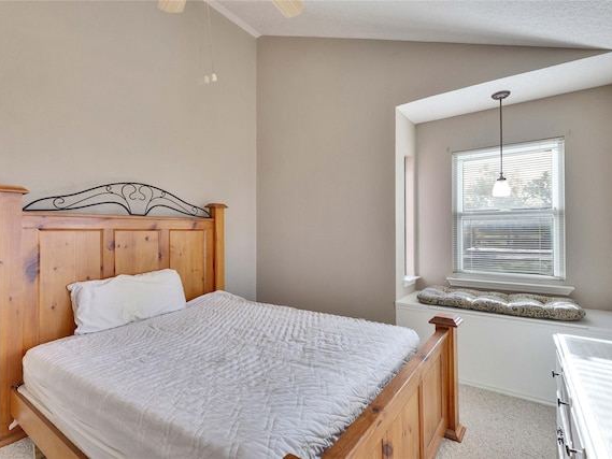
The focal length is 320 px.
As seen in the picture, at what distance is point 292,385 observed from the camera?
130 centimetres

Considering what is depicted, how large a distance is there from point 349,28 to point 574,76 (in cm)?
185

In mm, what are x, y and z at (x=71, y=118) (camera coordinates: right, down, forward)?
(-1712, -809, 2343)

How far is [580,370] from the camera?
4.53ft

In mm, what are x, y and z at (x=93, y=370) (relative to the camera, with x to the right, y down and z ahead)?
(-987, 653, 1486)

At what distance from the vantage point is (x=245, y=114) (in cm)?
374

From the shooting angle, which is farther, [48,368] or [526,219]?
[526,219]

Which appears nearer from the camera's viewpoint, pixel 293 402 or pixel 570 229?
pixel 293 402

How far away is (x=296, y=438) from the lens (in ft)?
3.27

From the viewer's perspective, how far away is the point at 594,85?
8.40 feet

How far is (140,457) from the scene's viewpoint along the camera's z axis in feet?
3.64

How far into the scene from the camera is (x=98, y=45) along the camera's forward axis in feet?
8.19

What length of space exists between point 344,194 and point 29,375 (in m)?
2.69

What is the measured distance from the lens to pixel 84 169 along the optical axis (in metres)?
2.41

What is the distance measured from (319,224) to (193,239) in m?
1.28

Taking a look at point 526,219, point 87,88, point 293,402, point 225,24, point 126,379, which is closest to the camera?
point 293,402

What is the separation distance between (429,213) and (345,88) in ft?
5.11

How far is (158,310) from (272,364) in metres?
1.25

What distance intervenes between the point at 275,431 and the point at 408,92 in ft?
9.40

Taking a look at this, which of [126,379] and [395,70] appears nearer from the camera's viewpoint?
[126,379]

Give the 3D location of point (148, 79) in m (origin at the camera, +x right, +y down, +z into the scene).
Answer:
(-1.38, -1.32, 2.81)

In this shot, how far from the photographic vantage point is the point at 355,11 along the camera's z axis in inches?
101

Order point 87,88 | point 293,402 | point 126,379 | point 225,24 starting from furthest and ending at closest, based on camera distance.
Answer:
point 225,24, point 87,88, point 126,379, point 293,402
